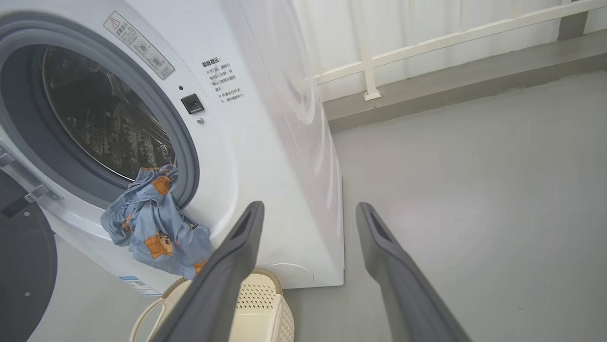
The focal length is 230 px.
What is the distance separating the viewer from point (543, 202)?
1.746ft

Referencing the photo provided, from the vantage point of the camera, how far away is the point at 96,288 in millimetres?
842

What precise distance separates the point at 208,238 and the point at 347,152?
0.706m

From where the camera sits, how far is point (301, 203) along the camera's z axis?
0.367m

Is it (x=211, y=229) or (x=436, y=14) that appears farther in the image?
(x=436, y=14)

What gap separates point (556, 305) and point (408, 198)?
1.254 feet

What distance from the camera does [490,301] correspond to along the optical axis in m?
0.425

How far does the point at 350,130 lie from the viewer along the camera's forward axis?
1.134 meters

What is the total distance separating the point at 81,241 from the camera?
522 millimetres

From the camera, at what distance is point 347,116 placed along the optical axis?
110.5 cm

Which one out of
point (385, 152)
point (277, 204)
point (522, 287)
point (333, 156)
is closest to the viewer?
point (277, 204)

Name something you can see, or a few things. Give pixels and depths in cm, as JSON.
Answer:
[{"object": "white washing machine", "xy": [284, 143], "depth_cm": 31.3}, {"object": "light blue clothes", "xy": [151, 232], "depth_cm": 41.1}, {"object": "cream basket", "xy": [256, 304], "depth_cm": 55.8}, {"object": "white railing", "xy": [427, 43], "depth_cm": 101.5}]

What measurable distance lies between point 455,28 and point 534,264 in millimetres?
1023

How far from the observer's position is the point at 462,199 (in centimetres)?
62.0

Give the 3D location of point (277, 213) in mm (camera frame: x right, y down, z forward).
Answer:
(-40, 40, 388)

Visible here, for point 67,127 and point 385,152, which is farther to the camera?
point 385,152

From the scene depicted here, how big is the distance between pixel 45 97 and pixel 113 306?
66.8cm

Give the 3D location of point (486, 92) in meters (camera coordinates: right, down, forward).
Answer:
(0.783, -0.407, 0.949)
